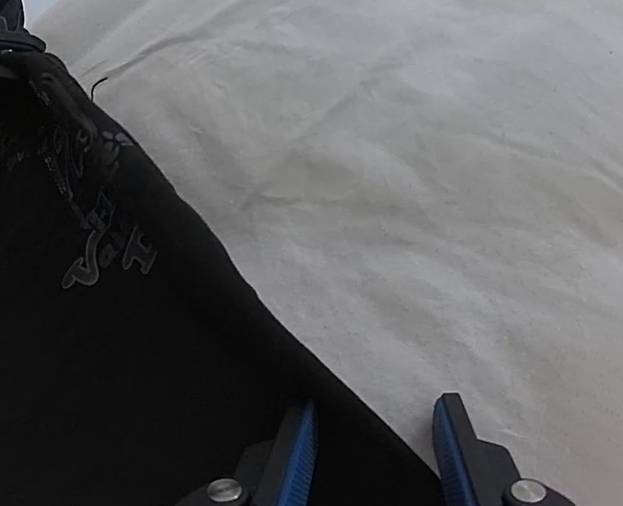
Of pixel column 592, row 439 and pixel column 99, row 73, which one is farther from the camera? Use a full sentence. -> Between pixel column 99, row 73 and pixel column 592, row 439, the more distant from the lens is pixel column 99, row 73.
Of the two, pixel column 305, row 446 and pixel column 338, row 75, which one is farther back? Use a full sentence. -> As for pixel column 305, row 446 and pixel column 338, row 75, the farther away is pixel column 338, row 75.
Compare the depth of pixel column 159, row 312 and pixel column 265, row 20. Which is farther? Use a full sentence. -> Of pixel column 159, row 312 and pixel column 265, row 20, the one sitting further away is pixel column 265, row 20.
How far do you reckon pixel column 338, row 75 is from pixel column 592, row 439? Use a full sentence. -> Pixel column 338, row 75 and pixel column 592, row 439 are 16.4 cm apart.
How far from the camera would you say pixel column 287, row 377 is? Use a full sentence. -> The camera is separated from pixel column 287, row 377 by 12.5 cm.
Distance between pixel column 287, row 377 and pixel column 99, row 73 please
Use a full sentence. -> Measured in 3D, the distance from pixel column 287, row 377 to pixel column 99, row 73 is 20.4 cm.
